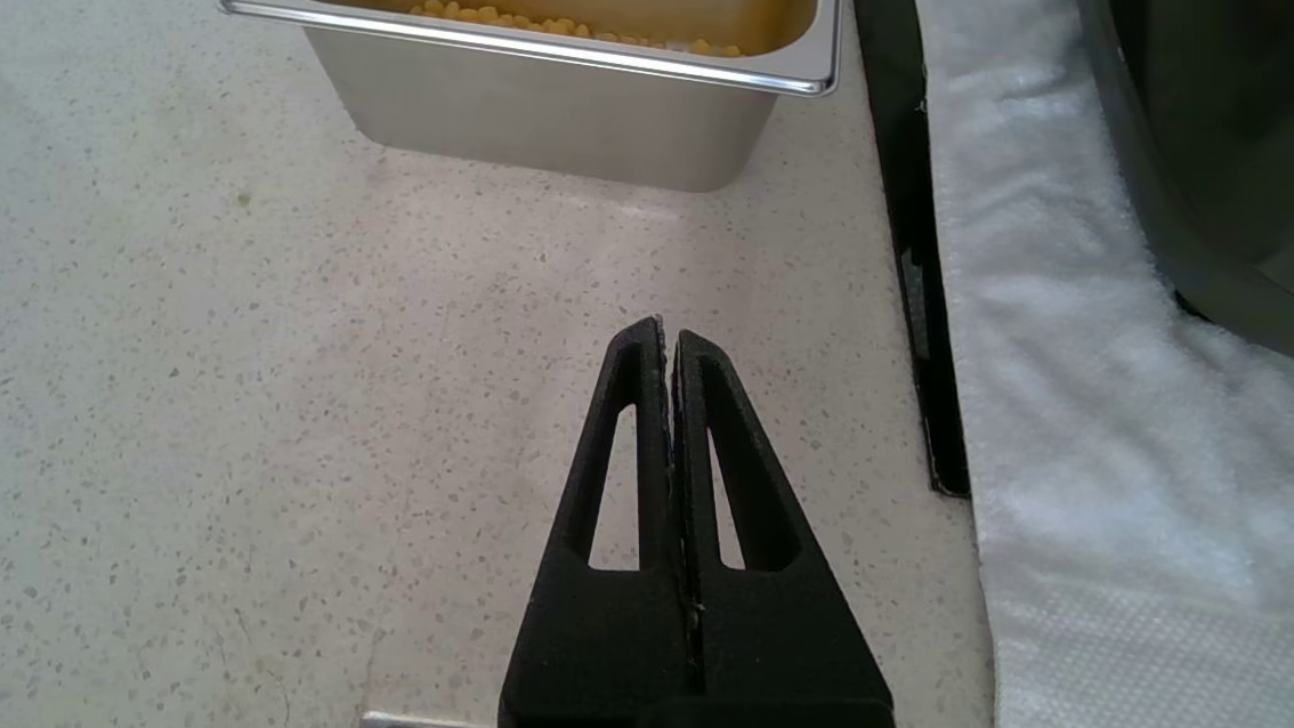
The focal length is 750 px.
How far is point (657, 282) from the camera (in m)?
0.304
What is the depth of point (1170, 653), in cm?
24.2
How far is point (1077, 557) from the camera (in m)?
0.254
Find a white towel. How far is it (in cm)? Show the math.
Location: (1086, 418)
Edge pixels: (960, 386), (1270, 351)
Span in the image = sqrt((1270 - 960)**2 + (386 - 351)**2) = 312 px
Physical span ~ 12.4 cm
Depth = focal length * physical span / span in the image = 750 * 12.4 / 312 = 29.8 cm
